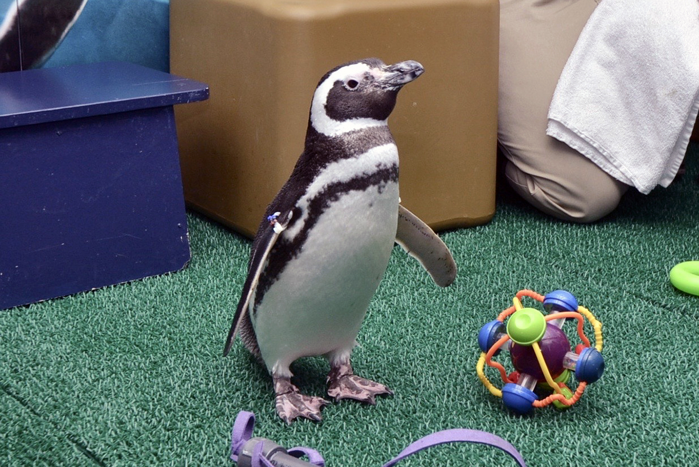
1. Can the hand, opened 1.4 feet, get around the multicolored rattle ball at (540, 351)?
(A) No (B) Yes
B
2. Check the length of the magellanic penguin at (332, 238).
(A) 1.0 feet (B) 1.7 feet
B
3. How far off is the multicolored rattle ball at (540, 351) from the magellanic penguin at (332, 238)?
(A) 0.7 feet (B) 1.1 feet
B
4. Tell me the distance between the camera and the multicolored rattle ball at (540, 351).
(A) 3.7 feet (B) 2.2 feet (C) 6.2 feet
C
